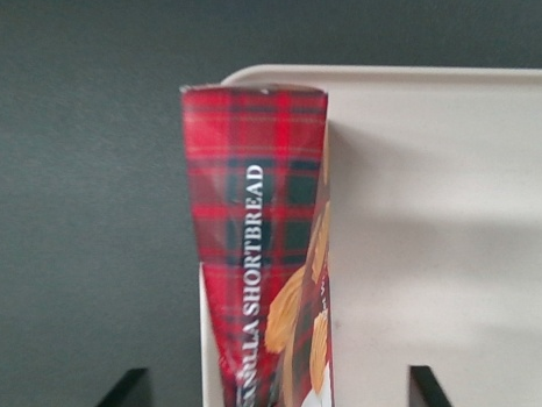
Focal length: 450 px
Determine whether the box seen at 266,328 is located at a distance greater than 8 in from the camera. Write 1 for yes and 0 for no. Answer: 0
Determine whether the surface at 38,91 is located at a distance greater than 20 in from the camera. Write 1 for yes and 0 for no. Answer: 0
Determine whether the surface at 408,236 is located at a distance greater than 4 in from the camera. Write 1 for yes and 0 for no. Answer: 1
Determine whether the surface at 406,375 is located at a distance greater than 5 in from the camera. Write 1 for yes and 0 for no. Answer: 1
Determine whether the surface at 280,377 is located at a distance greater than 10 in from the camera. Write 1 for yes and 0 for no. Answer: 0
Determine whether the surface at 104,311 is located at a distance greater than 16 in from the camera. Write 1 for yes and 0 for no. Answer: 0
